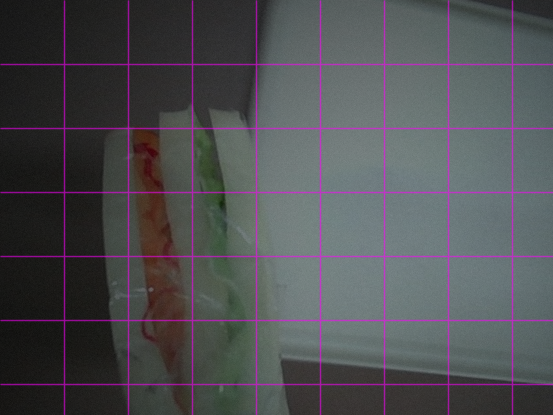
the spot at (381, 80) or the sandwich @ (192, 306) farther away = the spot at (381, 80)
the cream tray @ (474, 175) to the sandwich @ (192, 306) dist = 30.2 centimeters
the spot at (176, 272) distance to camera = 12.5 centimeters
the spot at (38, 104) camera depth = 32.6 centimeters
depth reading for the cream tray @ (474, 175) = 37.0 centimeters
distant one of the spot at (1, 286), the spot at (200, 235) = the spot at (1, 286)
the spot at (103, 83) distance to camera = 32.9 centimeters
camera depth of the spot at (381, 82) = 35.0 centimeters
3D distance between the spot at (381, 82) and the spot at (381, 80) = 0.1 centimeters
